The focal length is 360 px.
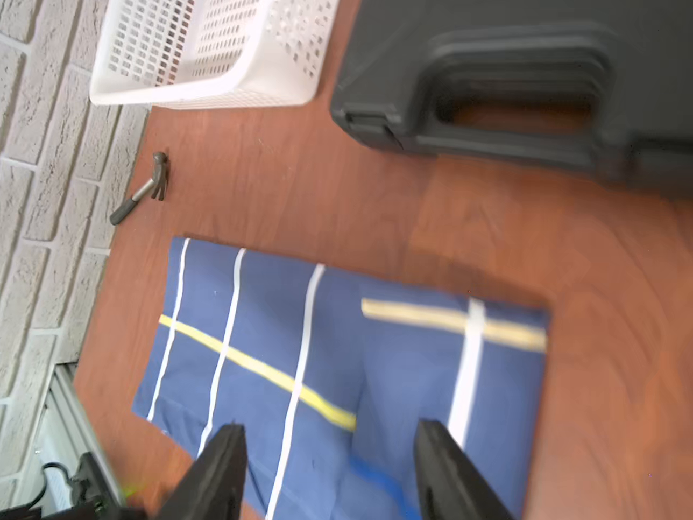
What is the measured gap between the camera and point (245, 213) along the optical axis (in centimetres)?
37.3

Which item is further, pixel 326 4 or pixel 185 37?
pixel 185 37

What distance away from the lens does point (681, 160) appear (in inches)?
5.49

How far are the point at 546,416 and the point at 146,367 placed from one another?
41.9 centimetres

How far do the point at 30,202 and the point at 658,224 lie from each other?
0.734 metres

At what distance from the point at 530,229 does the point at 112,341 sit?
570mm

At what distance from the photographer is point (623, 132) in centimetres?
14.4

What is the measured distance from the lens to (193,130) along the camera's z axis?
0.440m

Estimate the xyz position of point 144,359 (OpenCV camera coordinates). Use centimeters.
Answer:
(-26.1, 11.8, 46.6)

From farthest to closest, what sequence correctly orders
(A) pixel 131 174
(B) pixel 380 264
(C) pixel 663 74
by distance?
(A) pixel 131 174, (B) pixel 380 264, (C) pixel 663 74

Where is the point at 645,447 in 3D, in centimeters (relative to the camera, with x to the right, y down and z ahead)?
(13.7, 8.0, 17.5)

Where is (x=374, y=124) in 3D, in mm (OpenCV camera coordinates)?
(18, -82, 230)

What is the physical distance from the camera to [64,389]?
0.574 metres

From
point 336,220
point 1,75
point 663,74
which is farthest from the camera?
point 1,75

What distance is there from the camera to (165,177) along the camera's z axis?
471 mm

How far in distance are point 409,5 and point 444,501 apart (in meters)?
0.234

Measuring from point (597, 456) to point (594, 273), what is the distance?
8.3 cm

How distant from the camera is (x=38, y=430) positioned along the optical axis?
643mm

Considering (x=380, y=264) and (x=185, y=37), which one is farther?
(x=185, y=37)

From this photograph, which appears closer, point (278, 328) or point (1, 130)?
point (278, 328)

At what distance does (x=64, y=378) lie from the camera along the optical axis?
598mm

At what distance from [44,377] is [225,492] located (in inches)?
30.07

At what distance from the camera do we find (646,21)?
0.143 metres
